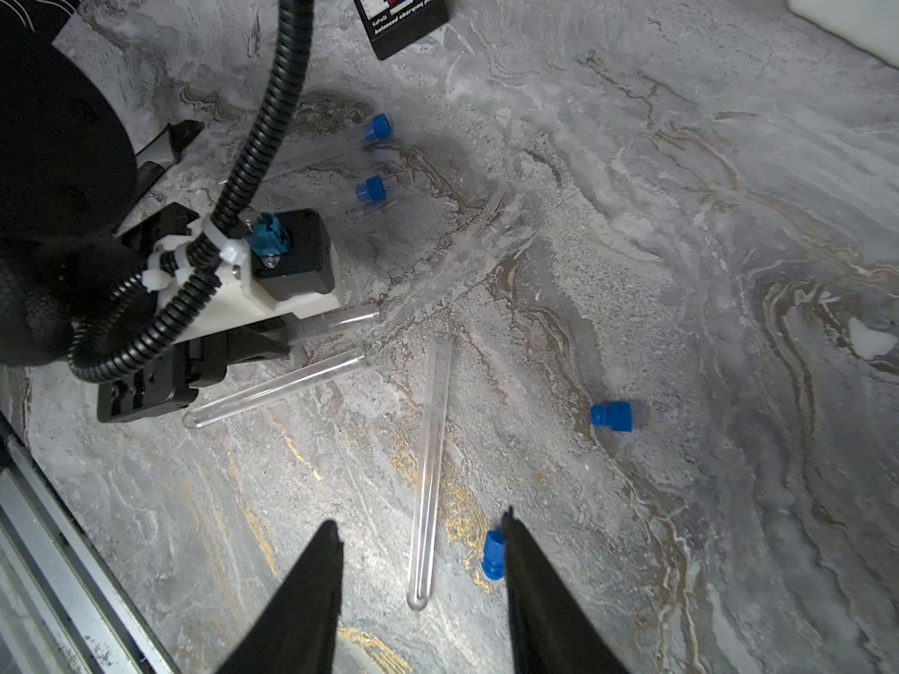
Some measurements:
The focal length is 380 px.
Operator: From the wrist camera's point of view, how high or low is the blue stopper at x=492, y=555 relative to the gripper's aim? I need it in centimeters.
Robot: Down by 11.2 cm
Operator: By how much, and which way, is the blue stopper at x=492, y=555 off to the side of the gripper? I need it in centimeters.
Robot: Right by 3.6 cm
